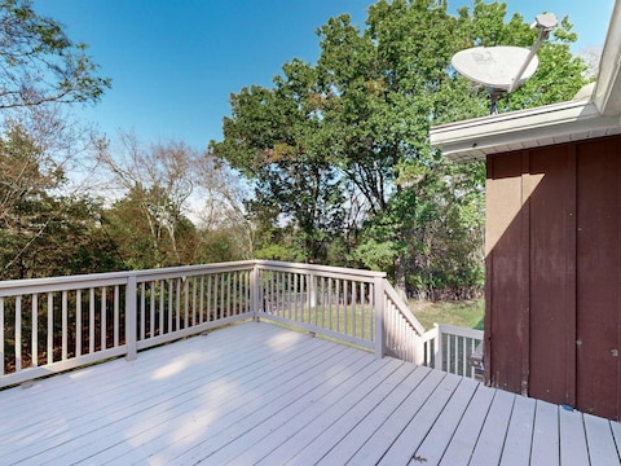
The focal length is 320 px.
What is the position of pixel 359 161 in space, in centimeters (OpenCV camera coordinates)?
(133, -204, 941)

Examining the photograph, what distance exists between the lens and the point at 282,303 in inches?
175

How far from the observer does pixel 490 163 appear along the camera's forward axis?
2978 millimetres

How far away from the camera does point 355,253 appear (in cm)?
946

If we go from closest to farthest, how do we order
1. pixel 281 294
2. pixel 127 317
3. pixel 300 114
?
pixel 127 317 → pixel 281 294 → pixel 300 114

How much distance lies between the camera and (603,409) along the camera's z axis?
2485mm

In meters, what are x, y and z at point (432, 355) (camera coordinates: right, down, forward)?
(1.93, 1.97, 5.43)

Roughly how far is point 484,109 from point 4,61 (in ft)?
30.9

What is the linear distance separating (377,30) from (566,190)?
7.75 metres

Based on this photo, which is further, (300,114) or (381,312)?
(300,114)

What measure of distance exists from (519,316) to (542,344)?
247mm

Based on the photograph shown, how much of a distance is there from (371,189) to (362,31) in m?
4.29

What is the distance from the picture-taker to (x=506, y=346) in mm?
2854

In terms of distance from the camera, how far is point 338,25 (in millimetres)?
8822

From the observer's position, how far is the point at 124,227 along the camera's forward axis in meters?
7.88

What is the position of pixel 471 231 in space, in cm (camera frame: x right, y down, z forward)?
(490, -6, 1051)

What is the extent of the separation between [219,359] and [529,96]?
8.79 metres

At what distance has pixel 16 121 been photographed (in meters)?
5.37

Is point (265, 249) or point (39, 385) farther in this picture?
point (265, 249)

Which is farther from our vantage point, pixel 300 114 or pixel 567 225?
pixel 300 114

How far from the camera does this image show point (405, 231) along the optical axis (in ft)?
31.5

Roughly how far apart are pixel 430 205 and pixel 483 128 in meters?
6.36

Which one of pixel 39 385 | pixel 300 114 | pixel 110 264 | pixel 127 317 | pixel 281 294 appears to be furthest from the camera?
pixel 300 114
